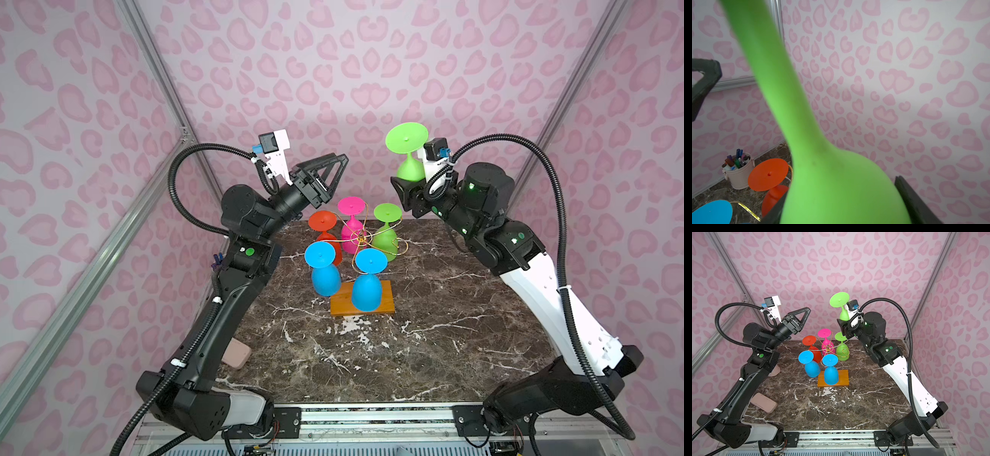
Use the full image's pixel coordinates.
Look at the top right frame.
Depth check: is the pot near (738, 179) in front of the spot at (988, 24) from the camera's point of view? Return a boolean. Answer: False
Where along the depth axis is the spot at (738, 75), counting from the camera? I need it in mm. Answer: 593 mm.
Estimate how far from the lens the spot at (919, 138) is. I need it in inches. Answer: 18 in.
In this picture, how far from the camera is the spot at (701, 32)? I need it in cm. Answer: 47 cm.
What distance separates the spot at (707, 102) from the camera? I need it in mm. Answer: 544 mm.
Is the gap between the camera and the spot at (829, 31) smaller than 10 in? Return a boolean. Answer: False
